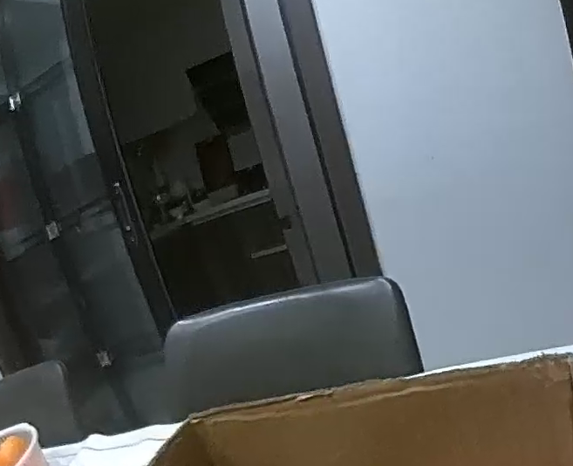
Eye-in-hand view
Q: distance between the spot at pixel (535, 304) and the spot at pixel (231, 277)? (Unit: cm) About 262.9 cm.
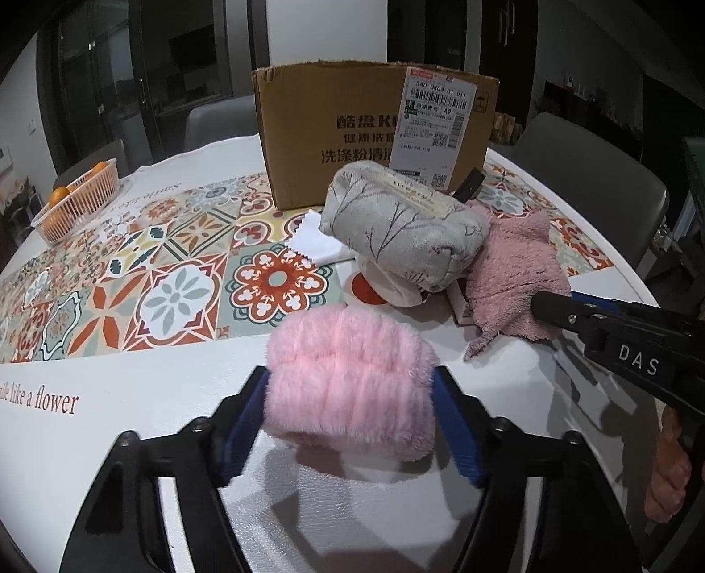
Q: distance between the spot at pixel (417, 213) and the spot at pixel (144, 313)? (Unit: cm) About 22.1 cm.
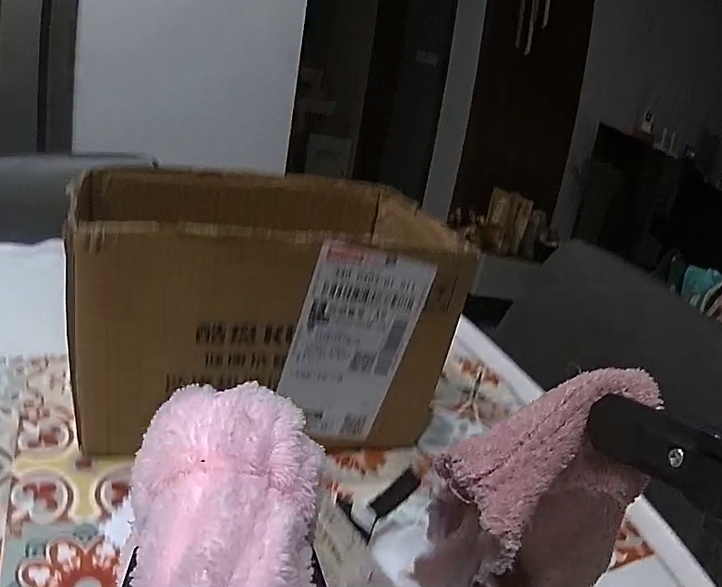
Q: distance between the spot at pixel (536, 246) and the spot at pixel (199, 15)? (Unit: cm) About 191.1 cm.
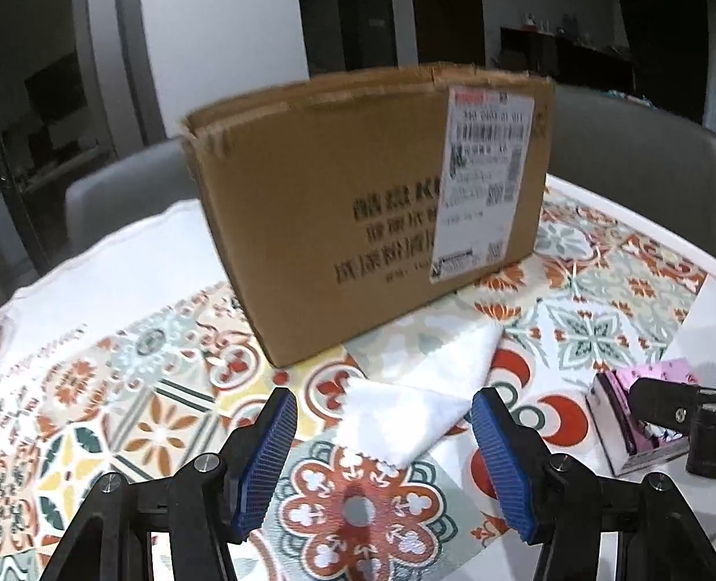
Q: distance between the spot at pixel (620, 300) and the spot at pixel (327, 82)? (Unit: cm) About 30.2 cm.
